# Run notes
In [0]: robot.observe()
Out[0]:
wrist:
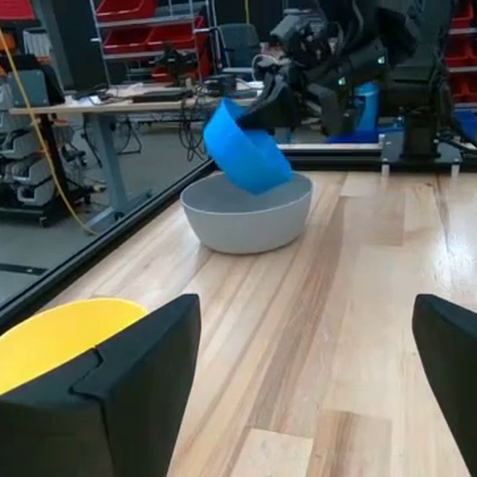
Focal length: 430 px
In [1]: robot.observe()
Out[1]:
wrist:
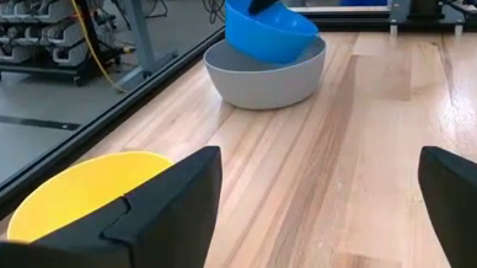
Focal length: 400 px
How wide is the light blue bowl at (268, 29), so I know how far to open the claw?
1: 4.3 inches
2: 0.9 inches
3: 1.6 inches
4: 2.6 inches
1: 4.3 inches
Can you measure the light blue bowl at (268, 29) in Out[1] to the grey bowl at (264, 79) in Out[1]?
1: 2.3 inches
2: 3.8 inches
1: 2.3 inches
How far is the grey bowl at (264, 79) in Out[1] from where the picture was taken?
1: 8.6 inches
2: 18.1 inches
2: 18.1 inches
